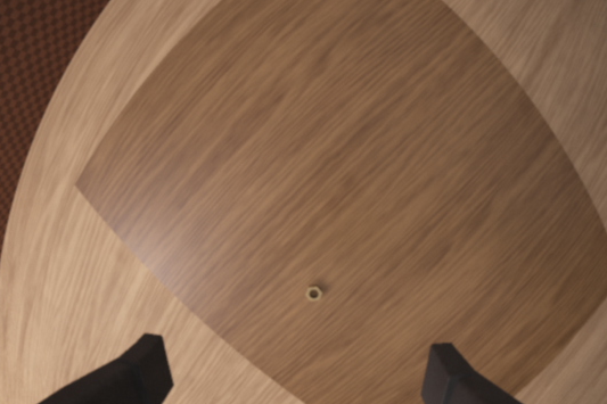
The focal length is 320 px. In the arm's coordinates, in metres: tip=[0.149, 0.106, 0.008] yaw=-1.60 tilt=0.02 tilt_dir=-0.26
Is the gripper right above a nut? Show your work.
Nut: pixel (313, 297)
Where the gripper would land: (305, 283)
Gap right in the image ~ 0.005 m
Gap up in the image ~ -0.009 m
Image right, in the arm's axes = (cos(yaw), sin(yaw)) = (cos(-1.60), sin(-1.60)) = (-0.029, -1.000)
Image up, in the arm's axes = (-sin(yaw), cos(yaw)) = (1.000, -0.029)
Move = gap right * image right + gap up * image up = 0.005 * (-0.029, -1.000) + (-0.009) * (1.000, -0.029) = (-0.009, -0.005) m
New position = tip + move = (0.149, 0.106) + (-0.009, -0.005) = (0.140, 0.101) m
Length of the move = sqrt((-0.009)**2 + (-0.005)**2) = 0.010 m
Lined up (within 0.02 m)? 0.010 < 0.02, so yes
